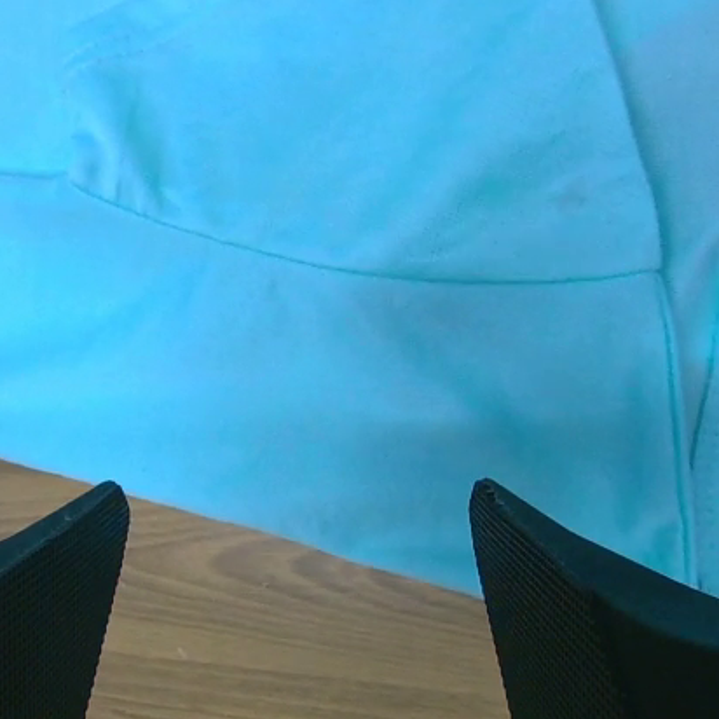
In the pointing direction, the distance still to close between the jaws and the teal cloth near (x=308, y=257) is 9.9 centimetres.
